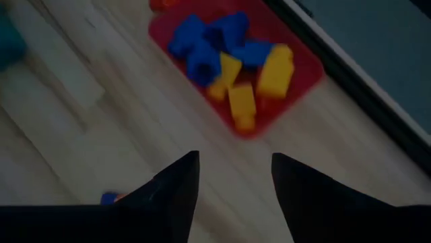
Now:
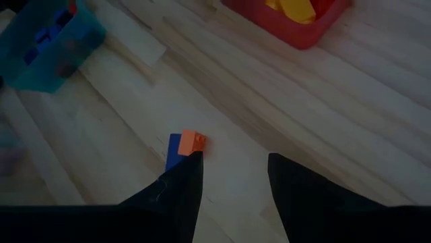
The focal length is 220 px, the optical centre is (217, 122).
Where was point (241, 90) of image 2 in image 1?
hidden
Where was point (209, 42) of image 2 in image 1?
[153, 99]
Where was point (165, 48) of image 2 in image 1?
[103, 90]
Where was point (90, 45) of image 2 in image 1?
[3, 61]
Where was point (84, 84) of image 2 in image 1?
out of view
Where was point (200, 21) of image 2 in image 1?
[146, 70]
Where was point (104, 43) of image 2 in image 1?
[24, 61]
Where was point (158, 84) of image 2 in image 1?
[92, 131]
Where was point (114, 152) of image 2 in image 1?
[34, 198]
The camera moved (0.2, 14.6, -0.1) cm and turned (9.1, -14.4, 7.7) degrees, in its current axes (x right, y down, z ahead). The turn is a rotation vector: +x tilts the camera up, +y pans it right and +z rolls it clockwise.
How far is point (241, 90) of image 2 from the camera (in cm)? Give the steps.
Same point in image 1: hidden, so can't triangulate
Estimated depth: about 30.1 cm
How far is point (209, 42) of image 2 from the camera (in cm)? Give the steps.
Same point in image 1: (153, 99)
Lens distortion: small
Without the rotation = (153, 99) rotated by (-9.1, 14.4, -7.7) degrees = (210, 139)
Parallax in y = 139 - 42 = 97 px
Pixels from centre = 139 - 122 = 17 px
Depth = (focal length * move down - pixels from centre * move ahead) / parallax = (220 * 14.6 - 17 * (-0.1)) / 97 = (3212 - (-1.7)) / 97 = 3213.7 / 97 = 33.1 cm
